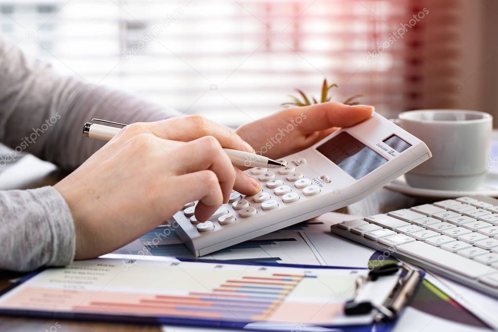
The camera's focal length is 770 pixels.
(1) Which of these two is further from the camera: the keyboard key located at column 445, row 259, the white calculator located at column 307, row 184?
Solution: the white calculator
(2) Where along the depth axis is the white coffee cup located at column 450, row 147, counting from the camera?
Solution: 61.1 cm
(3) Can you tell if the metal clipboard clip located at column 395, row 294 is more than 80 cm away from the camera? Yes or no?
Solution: no
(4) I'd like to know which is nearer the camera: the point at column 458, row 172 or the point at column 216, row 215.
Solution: the point at column 216, row 215
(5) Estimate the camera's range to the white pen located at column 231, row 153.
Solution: 53.7 cm
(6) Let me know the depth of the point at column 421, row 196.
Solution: 63.2 cm
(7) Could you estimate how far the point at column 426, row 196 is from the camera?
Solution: 61.4 cm
